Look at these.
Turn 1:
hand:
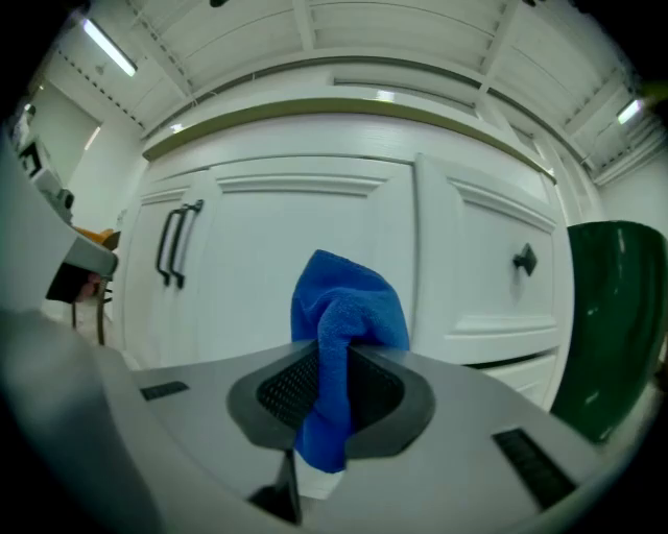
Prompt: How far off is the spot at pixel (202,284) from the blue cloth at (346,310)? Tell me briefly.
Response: Approximately 0.185 meters.

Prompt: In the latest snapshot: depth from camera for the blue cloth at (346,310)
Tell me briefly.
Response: Estimated at 0.099 meters.

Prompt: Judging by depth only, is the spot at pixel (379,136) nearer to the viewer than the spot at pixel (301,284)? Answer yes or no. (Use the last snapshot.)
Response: no

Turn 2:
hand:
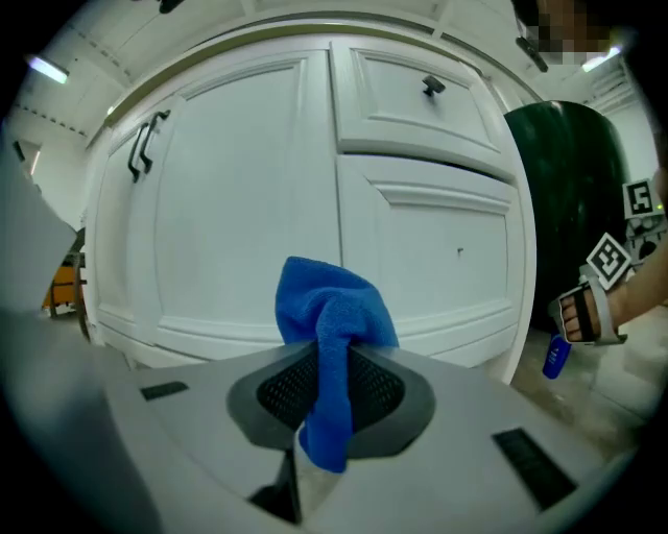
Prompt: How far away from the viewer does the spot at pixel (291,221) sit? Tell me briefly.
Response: Maybe 0.149 meters.

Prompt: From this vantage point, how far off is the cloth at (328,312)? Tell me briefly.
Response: 0.102 meters or so.

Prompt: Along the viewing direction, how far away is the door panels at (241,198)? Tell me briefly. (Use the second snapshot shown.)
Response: Around 0.145 meters.

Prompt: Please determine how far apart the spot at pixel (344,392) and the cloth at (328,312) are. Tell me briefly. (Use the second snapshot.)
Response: 0.061 meters or so.

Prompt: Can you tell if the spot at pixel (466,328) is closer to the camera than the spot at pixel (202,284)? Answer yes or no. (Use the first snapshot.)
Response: yes

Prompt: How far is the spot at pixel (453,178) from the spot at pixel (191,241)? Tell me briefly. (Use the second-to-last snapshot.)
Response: 0.331 meters

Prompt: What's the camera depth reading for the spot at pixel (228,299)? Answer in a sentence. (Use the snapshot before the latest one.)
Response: It's 0.158 meters away.

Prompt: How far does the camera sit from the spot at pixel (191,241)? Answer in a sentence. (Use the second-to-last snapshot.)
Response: The depth is 0.170 meters.

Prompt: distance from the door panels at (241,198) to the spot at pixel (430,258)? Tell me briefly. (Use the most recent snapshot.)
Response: About 0.212 meters apart.

